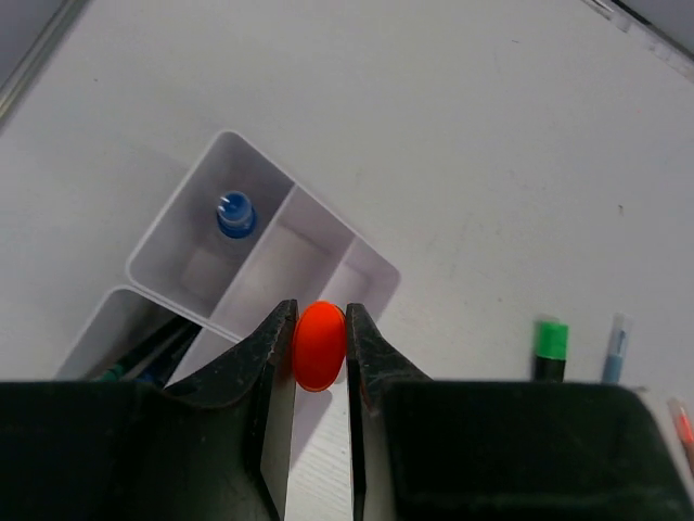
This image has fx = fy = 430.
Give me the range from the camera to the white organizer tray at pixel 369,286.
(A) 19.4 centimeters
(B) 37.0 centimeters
(B)

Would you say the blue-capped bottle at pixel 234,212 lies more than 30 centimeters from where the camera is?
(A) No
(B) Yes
(A)

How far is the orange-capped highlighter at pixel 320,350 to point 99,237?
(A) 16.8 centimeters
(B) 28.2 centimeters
(B)

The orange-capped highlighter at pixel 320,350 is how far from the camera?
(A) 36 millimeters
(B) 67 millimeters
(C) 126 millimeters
(C)

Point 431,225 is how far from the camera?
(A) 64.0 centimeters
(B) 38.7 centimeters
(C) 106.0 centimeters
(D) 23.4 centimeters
(B)

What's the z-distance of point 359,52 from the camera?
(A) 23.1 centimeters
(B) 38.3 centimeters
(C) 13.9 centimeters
(B)

